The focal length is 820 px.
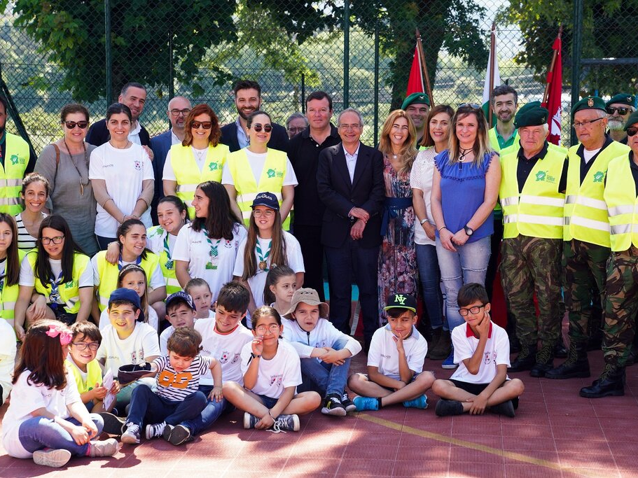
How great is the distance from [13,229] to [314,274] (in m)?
2.58

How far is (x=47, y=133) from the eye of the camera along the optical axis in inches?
437

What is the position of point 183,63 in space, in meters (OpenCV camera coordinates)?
(-1.72, -2.24, 10.50)

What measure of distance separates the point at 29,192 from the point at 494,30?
5168 mm

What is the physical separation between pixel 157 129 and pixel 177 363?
636cm

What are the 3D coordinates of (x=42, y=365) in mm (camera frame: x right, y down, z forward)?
(-1626, 745, 4862)

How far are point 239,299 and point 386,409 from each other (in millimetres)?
1281

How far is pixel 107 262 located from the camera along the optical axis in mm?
6581

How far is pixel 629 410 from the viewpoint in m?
5.64

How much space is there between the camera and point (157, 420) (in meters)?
5.30

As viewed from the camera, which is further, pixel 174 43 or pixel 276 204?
pixel 174 43

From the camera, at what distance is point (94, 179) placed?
6987 mm

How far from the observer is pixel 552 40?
11.2m

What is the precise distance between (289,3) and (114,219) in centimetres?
416

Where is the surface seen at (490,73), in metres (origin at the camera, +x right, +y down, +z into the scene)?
(1.83, -1.77, 8.77)

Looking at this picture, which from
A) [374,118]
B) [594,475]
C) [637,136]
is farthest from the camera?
[374,118]

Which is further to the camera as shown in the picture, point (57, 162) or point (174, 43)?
point (174, 43)

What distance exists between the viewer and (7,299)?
6.45 metres

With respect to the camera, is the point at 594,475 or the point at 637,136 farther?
the point at 637,136

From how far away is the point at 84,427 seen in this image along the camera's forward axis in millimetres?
4894

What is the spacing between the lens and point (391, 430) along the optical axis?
17.4ft

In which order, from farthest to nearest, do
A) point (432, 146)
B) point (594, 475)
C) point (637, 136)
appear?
point (432, 146) > point (637, 136) > point (594, 475)

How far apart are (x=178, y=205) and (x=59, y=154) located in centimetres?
116
